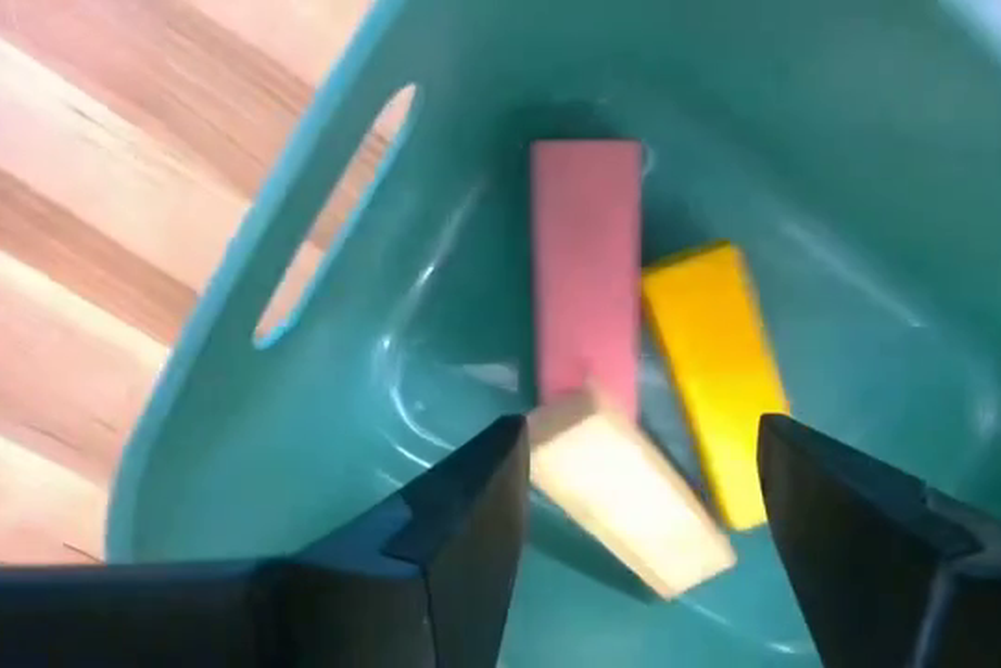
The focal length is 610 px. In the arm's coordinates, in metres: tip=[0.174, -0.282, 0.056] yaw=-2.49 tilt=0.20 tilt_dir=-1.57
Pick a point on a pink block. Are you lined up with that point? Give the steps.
Pink block: pixel (586, 255)
Going straight down, the gripper lands at: (625, 392)
Error right in the picture ~ -0.008 m
Error up in the picture ~ 0.030 m
Picture right, in the arm's axes = (cos(yaw), sin(yaw)) = (cos(-2.49), sin(-2.49)) = (-0.795, -0.606)
Picture up, in the arm's axes = (-sin(yaw), cos(yaw)) = (0.606, -0.795)
Move = error right * picture right + error up * picture up = -0.008 * (-0.795, -0.606) + 0.030 * (0.606, -0.795) = (0.025, -0.019) m
Goal = tip + move = (0.174, -0.282) + (0.025, -0.019) = (0.199, -0.301) m
Distance to move = sqrt(0.025**2 + (-0.019)**2) = 0.031 m
Lined up (within 0.02 m)? 0.031 >= 0.02, so no
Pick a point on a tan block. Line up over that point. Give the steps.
Tan block: pixel (625, 492)
Going straight down, the gripper lands at: (625, 392)
Error right in the picture ~ 0.000 m
Error up in the picture ~ -0.023 m
Picture right, in the arm's axes = (cos(yaw), sin(yaw)) = (cos(-2.49), sin(-2.49)) = (-0.795, -0.606)
Picture up, in the arm's axes = (-sin(yaw), cos(yaw)) = (0.606, -0.795)
Move = error right * picture right + error up * picture up = 0.000 * (-0.795, -0.606) + (-0.023) * (0.606, -0.795) = (-0.014, 0.018) m
Goal = tip + move = (0.174, -0.282) + (-0.014, 0.018) = (0.160, -0.264) m
Distance to move = sqrt((-0.014)**2 + 0.018**2) = 0.023 m
Lined up to begin with (within 0.02 m)? 0.023 >= 0.02, so no
